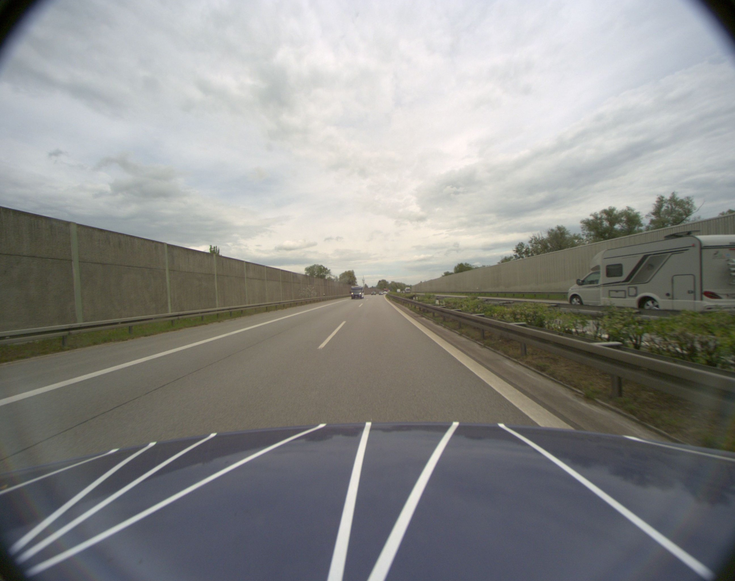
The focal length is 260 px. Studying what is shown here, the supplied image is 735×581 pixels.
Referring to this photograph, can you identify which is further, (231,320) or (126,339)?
(231,320)

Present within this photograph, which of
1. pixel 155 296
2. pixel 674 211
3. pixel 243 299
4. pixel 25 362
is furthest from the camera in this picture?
pixel 674 211

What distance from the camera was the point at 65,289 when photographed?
900 cm

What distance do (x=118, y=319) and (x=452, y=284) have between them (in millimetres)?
57660

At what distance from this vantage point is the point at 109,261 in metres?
10.6

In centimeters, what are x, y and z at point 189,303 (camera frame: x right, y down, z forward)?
(-1029, 60, 1482)

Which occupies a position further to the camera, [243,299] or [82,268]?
[243,299]

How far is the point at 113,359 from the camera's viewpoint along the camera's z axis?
6816 millimetres

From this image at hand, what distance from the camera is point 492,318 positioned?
306 inches

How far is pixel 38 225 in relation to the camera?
8369mm

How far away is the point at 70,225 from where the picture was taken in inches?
364

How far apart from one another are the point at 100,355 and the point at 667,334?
485 inches

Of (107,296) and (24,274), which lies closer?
(24,274)

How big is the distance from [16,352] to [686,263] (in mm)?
20151

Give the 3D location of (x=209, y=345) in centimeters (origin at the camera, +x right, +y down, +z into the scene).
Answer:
(-535, 174, 867)

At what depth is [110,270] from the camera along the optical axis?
1049 cm

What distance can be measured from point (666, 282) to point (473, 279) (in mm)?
38919

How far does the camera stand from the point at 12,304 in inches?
302

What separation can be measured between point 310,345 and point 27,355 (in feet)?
24.5

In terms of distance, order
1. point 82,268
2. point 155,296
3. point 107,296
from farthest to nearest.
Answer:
point 155,296 → point 107,296 → point 82,268

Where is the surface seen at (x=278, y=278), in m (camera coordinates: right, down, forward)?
(-9.94, -1.64, 28.46)

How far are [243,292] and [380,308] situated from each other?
11.5 m

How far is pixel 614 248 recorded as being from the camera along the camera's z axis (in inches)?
738
